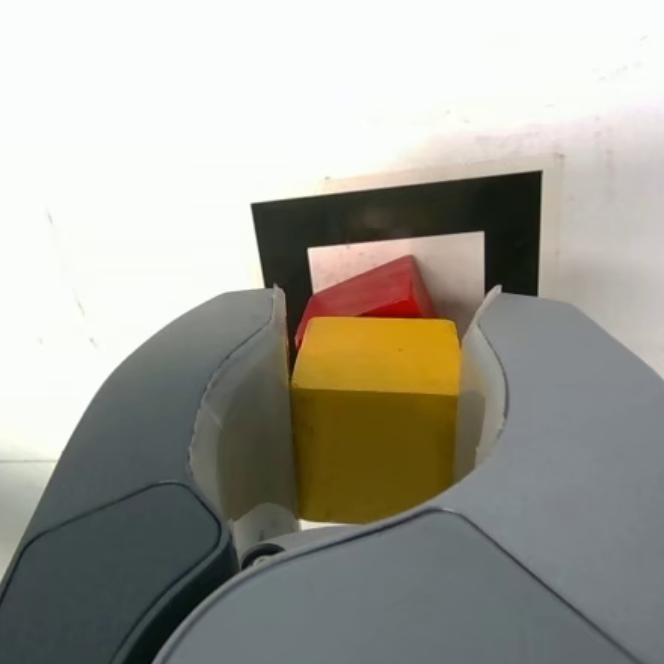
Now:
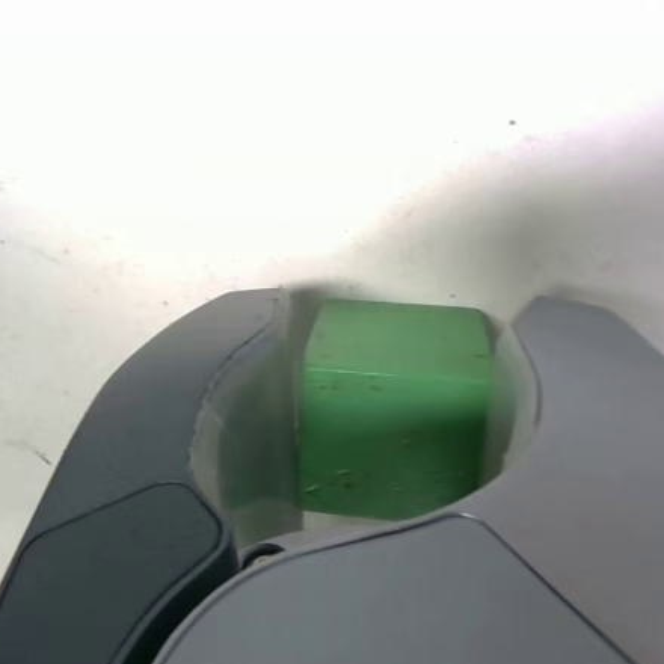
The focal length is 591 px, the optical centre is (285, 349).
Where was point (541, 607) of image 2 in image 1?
on the gripper
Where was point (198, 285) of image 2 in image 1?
hidden
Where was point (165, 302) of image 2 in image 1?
hidden
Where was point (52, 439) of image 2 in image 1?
hidden
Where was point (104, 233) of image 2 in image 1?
hidden
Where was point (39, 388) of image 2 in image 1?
out of view
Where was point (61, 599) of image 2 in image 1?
on the gripper
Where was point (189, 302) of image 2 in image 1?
hidden
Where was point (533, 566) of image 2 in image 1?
on the gripper
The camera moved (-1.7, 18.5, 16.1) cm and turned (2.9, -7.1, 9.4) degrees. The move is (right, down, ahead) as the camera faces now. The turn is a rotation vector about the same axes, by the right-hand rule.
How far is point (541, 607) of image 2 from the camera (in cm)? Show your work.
Match in image 1: it moves with the camera, so can't triangulate
Depth ≈ 5.4 cm
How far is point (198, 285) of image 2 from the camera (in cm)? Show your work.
Match in image 1: hidden, so can't triangulate
Depth ≈ 16.4 cm
